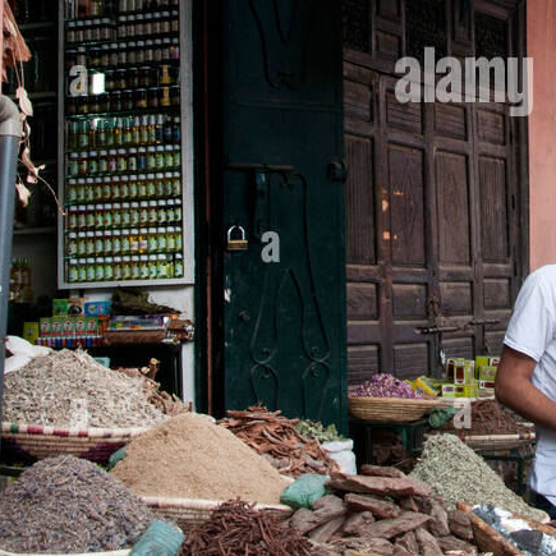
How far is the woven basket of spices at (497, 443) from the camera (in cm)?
673.8
